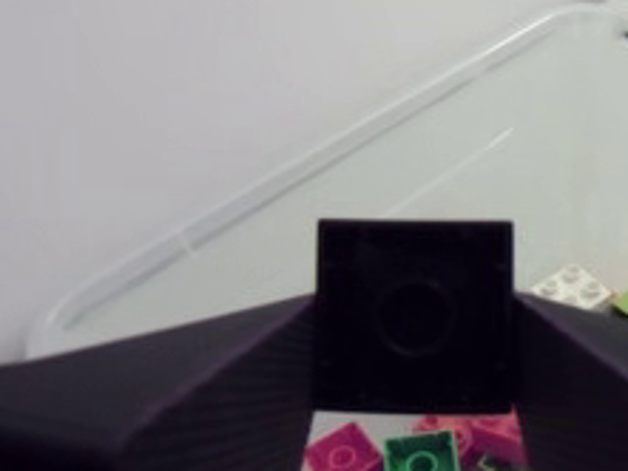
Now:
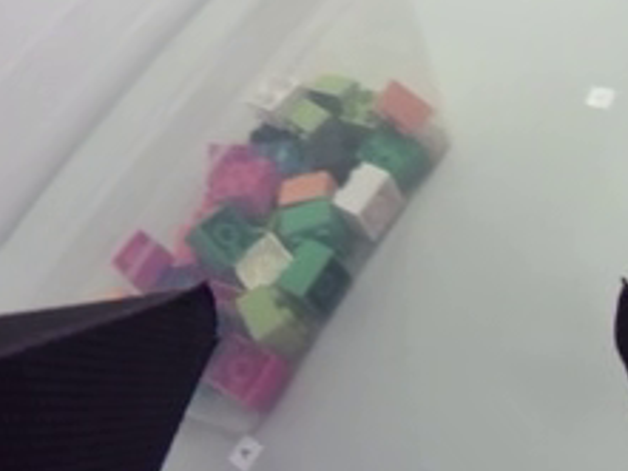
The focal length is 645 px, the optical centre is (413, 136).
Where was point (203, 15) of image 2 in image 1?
[526, 176]
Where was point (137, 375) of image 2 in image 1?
on the gripper
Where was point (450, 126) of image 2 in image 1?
out of view
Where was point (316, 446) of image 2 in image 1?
out of view
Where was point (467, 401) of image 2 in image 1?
out of view
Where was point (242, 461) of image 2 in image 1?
out of view
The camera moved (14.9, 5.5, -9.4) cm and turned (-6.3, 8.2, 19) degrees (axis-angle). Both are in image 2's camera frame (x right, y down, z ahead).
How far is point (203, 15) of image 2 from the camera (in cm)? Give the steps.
Same point in image 1: (526, 176)
Lens distortion: too large to triangulate
Depth by eye ≈ 40.8 cm
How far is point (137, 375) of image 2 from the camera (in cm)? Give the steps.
Same point in image 1: it moves with the camera, so can't triangulate
Depth by eye ≈ 7.7 cm
